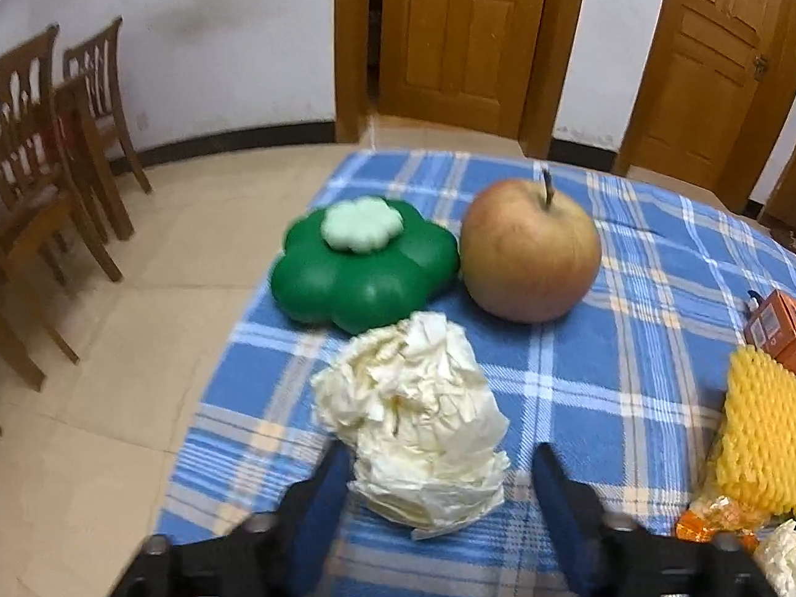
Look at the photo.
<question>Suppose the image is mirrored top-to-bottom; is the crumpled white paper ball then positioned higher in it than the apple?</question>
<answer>yes</answer>
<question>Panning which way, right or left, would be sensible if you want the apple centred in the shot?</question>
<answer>right</answer>
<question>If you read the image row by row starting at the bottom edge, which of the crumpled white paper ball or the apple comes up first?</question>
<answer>the crumpled white paper ball</answer>
